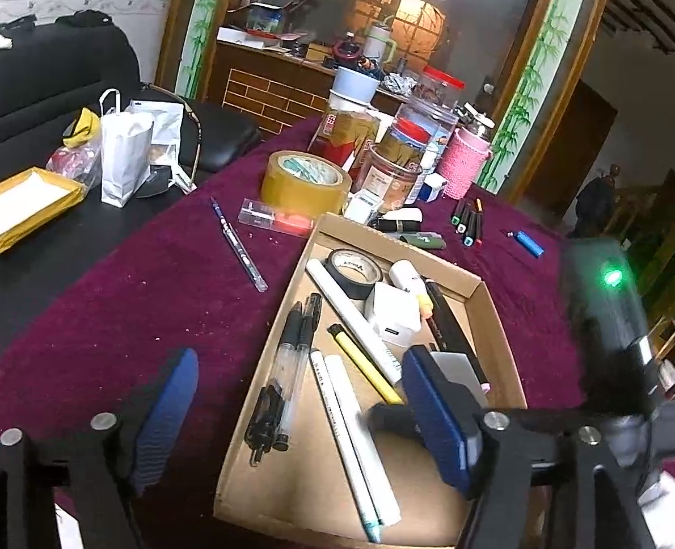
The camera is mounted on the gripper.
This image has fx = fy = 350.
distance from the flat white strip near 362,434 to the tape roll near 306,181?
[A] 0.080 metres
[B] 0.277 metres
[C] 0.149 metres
[B] 0.277 metres
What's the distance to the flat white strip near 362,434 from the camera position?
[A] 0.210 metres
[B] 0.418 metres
[A] 0.210 metres
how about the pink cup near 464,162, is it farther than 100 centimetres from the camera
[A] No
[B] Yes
[A] No
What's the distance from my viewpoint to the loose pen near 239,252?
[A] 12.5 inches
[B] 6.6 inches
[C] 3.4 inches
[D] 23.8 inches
[A] 12.5 inches
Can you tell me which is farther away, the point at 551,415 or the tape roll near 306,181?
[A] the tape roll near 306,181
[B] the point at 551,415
[A] the tape roll near 306,181
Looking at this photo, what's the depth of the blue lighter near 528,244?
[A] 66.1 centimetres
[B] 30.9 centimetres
[A] 66.1 centimetres
